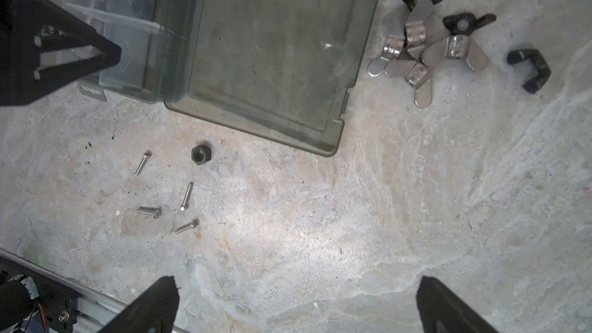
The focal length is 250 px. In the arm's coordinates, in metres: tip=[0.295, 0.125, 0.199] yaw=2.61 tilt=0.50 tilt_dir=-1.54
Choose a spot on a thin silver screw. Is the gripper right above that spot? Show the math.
Thin silver screw: pixel (152, 212)
Going straight down, the gripper lands at: (340, 187)
Error right in the picture ≈ -0.256 m
Error up in the picture ≈ -0.045 m
Picture right, in the arm's axes = (cos(yaw), sin(yaw)) = (cos(2.61), sin(2.61)) = (-0.862, 0.507)
Picture up, in the arm's axes = (-sin(yaw), cos(yaw)) = (-0.507, -0.862)
Move = error right * picture right + error up * picture up = -0.256 * (-0.862, 0.507) + (-0.045) * (-0.507, -0.862) = (0.243, -0.091) m
Target = tip + move = (0.295, 0.125) + (0.243, -0.091) = (0.538, 0.034) m
Distance to move = sqrt(0.243^2 + (-0.091)^2) = 0.259 m
Lined up (within 0.02 m)? 0.259 >= 0.02, so no
